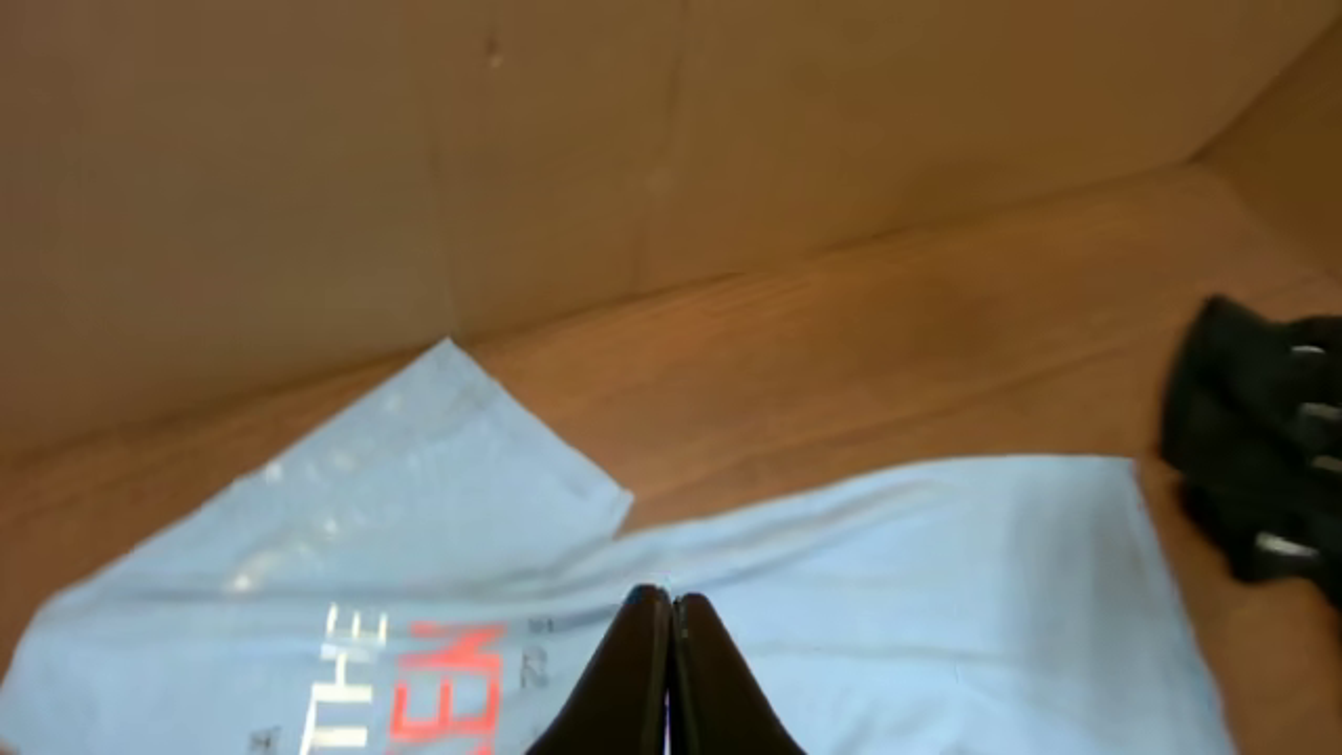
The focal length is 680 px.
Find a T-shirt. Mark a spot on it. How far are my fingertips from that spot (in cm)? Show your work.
Where the fingertips would meet: at (668, 620), depth ≈ 9.5 cm
T-shirt: at (365, 611), depth ≈ 39.5 cm
Ahead = object depth - fingertip depth = 39.5 - 9.5 = 30.0 cm
Right of the fingertips ≈ -17.9 cm
Down from the fingertips ≈ 10.1 cm
Total distance = √(ahead² + right² + down²) = √(30.0² + (-17.9)² + 10.1²) = 36.4 cm
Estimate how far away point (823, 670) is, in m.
0.414
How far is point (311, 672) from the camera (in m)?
0.375
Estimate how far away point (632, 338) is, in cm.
52.1
